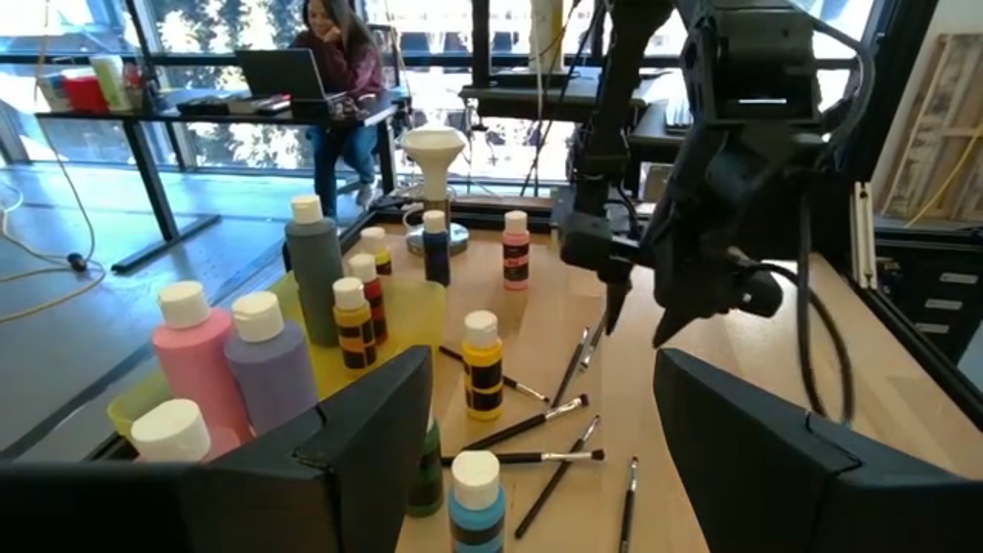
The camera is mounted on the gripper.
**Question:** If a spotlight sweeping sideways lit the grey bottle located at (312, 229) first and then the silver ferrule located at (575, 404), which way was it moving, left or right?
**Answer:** right

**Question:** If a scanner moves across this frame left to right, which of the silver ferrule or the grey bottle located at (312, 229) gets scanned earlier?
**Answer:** the grey bottle

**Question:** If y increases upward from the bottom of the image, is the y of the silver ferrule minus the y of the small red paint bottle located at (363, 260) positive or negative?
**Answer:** negative

